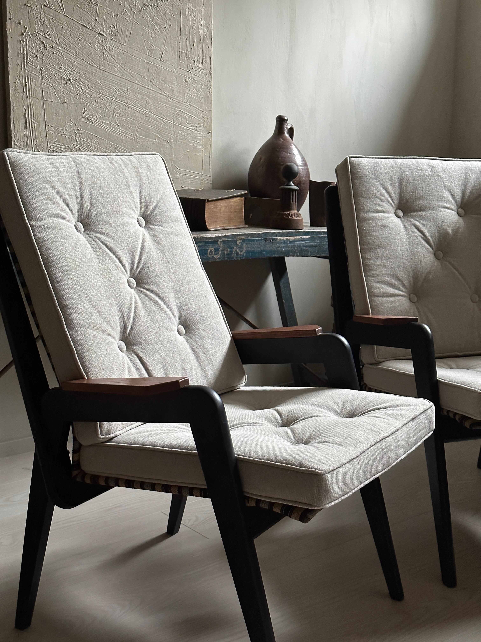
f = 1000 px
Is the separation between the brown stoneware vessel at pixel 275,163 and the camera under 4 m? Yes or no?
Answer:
Yes
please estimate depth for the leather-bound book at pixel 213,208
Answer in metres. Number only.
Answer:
2.57
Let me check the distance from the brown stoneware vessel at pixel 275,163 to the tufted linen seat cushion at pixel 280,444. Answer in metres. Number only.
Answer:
1.20
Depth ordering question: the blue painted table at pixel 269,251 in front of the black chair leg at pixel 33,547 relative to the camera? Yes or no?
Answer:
No
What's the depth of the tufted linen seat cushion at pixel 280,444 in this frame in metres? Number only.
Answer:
1.77
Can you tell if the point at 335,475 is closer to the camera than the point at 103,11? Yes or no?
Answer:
Yes
